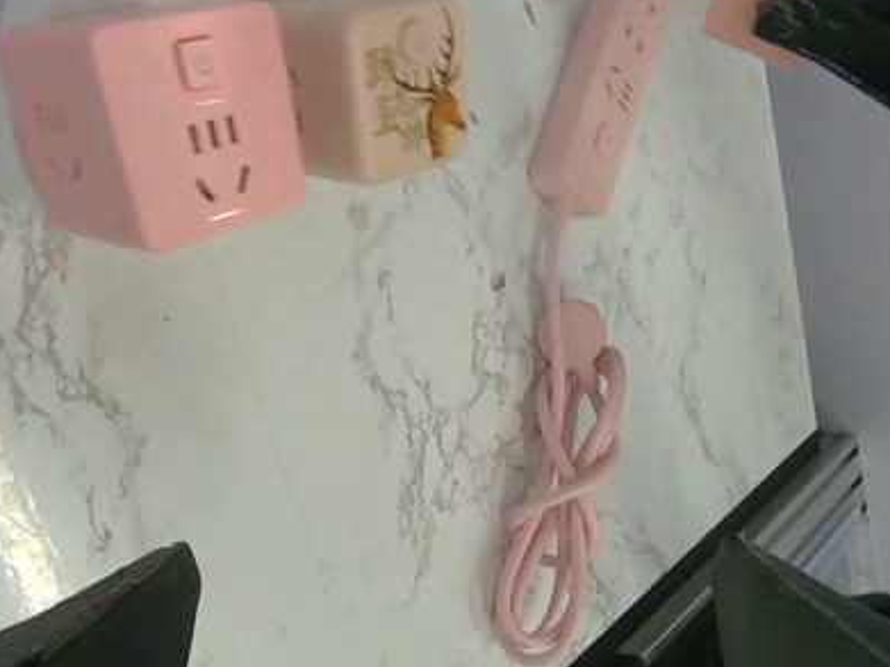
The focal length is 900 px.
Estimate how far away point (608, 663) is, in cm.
56.8
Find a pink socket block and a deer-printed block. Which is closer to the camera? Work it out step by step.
Pink socket block: pixel (155, 117), depth ≈ 23.6 cm
Deer-printed block: pixel (376, 60), depth ≈ 28.6 cm
Comparison: 23.6 < 28.6
Closer to the camera: pink socket block
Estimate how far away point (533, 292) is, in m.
0.494
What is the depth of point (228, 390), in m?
0.361
